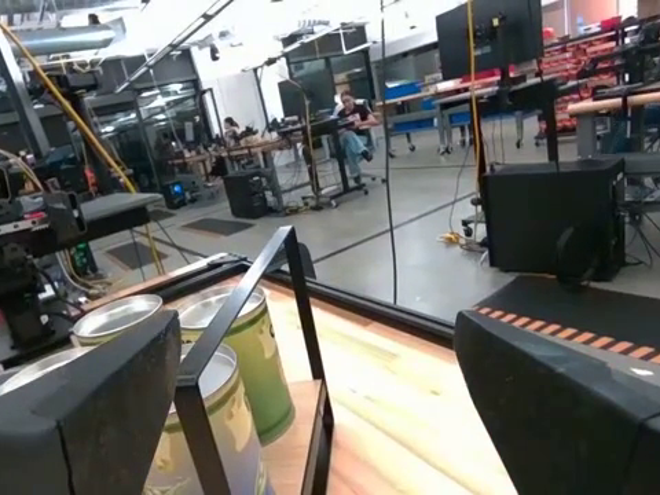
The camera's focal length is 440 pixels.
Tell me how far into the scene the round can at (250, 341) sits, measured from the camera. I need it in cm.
About 28.6cm.

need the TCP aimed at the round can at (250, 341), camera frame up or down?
Down.

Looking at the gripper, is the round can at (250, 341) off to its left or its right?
Left.

